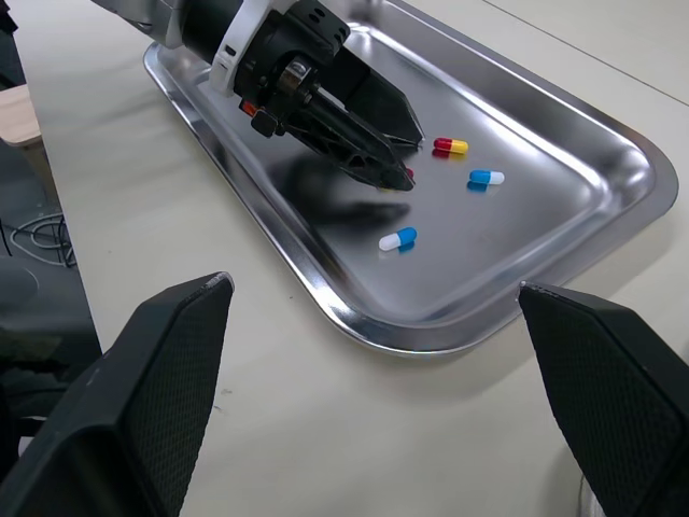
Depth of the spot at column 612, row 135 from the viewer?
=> 0.232 meters.
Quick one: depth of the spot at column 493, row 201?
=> 0.235 meters.
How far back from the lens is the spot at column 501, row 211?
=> 0.230 meters.
